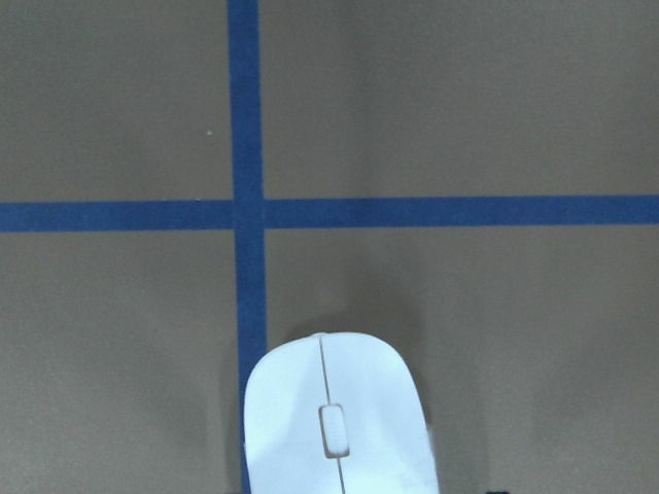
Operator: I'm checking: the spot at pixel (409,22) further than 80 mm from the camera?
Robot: Yes
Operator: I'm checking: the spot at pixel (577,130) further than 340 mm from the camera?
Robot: No
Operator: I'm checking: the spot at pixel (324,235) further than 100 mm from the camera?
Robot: Yes
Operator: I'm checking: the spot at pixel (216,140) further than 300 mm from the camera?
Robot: No
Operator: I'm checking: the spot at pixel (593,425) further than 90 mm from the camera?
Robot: Yes
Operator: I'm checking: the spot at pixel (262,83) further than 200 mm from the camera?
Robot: No
